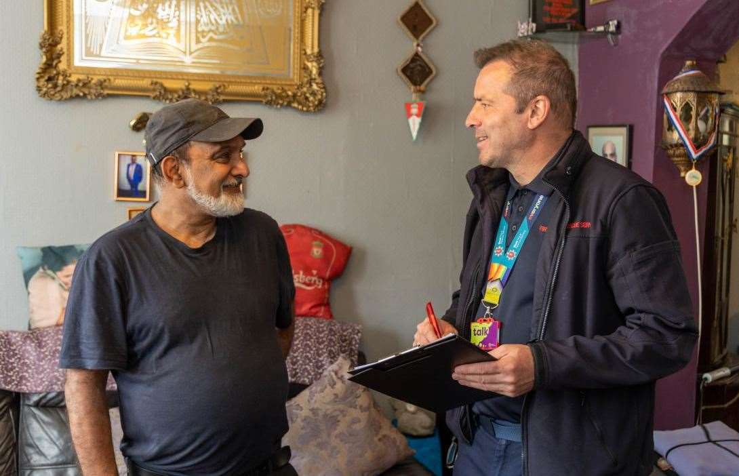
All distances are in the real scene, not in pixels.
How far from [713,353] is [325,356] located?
210 cm

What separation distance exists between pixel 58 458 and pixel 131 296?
1.59 m

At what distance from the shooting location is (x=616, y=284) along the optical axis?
5.30 feet

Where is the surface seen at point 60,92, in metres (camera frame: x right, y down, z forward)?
(-1.29, -0.61, 3.19)

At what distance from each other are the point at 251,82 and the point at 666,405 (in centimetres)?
232

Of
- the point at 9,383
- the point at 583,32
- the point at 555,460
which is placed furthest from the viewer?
the point at 583,32

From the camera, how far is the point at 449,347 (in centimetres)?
151

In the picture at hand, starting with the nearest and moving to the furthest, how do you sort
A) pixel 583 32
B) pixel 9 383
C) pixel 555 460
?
pixel 555 460 → pixel 9 383 → pixel 583 32

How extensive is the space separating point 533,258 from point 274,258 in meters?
0.69

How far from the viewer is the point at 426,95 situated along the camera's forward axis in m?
3.65

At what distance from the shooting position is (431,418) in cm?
349

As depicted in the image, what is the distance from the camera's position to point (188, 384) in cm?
177

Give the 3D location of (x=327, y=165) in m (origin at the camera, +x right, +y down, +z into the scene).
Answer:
(-0.20, -0.33, 3.54)

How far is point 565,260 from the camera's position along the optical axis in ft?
5.46

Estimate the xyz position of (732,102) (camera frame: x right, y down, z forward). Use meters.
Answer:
(1.99, -0.74, 4.18)

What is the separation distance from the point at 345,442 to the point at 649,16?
219 centimetres

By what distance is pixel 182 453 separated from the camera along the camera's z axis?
1774 mm

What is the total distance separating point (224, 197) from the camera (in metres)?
1.91

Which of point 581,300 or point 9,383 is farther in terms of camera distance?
point 9,383

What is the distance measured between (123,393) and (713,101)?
2.59m

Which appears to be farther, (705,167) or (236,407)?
(705,167)

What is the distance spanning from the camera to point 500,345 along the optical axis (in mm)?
1686

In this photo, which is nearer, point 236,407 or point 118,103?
point 236,407
